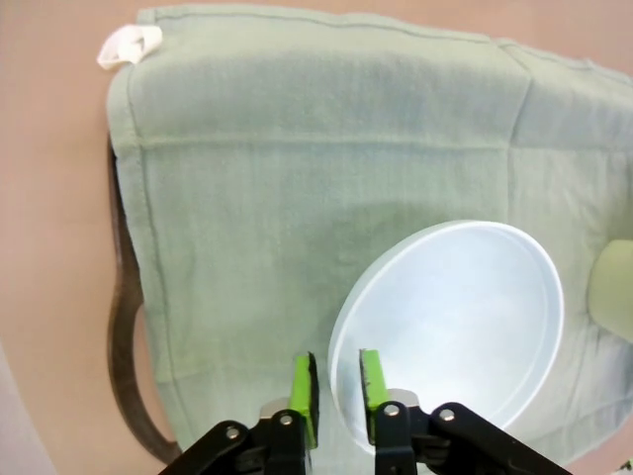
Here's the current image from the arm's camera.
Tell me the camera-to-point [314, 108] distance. 15.4 cm
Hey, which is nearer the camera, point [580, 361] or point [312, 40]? point [312, 40]
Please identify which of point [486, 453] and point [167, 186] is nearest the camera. point [486, 453]
